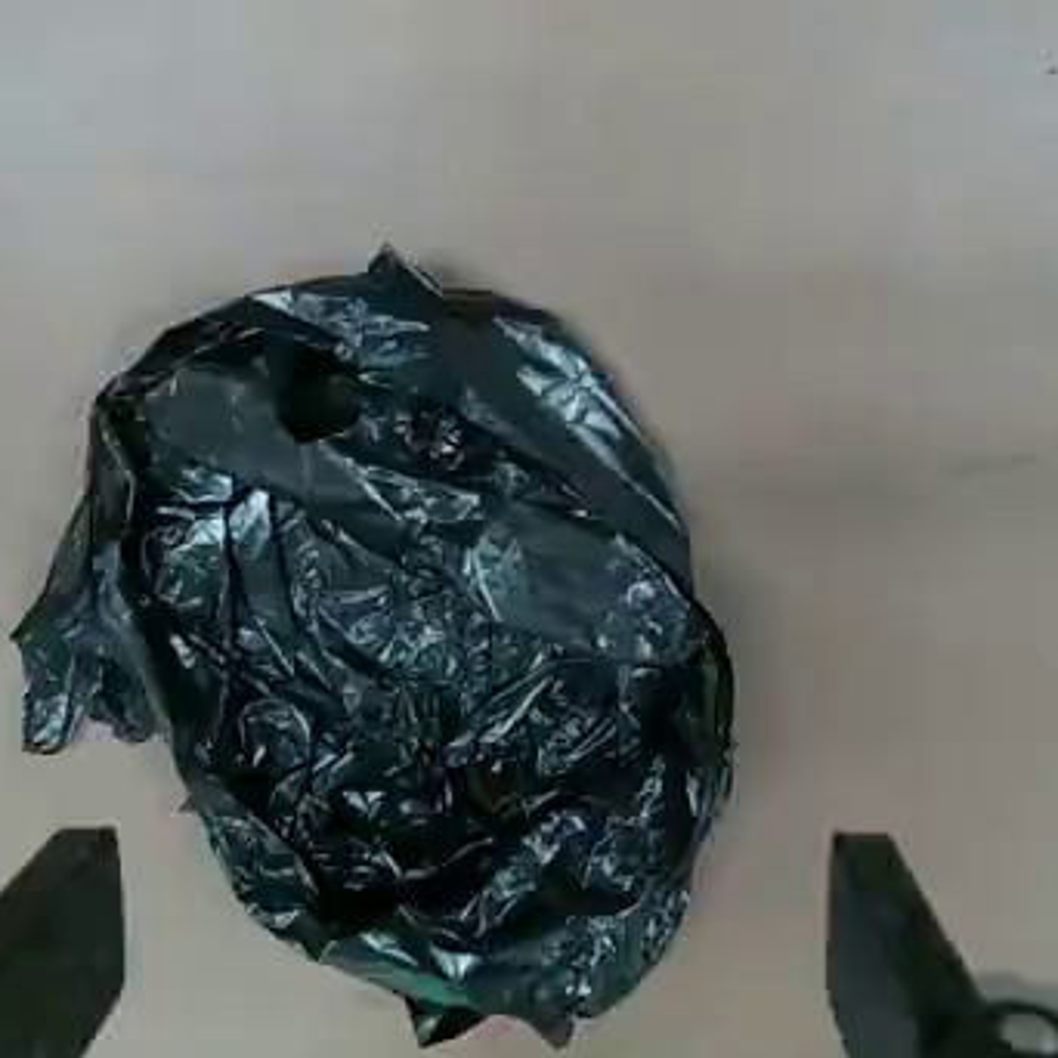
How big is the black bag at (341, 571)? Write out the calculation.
True size ≈ 37.1 cm
Opposite edges: (103, 390), (699, 843)
Apparent size = √((699 - 103)² + (843 - 390)²) = 749 px
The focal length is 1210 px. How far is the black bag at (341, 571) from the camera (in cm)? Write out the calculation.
Depth = focal length · true size / apparent size = 1210 · 37.1 / 749 = 59.9 cm
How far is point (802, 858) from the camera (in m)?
0.68
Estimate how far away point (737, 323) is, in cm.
60.4
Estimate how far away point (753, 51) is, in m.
0.57
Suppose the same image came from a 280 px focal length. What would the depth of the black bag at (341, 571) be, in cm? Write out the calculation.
Depth = focal length · true size / apparent size = 280 · 37.1 / 749 = 13.9 cm
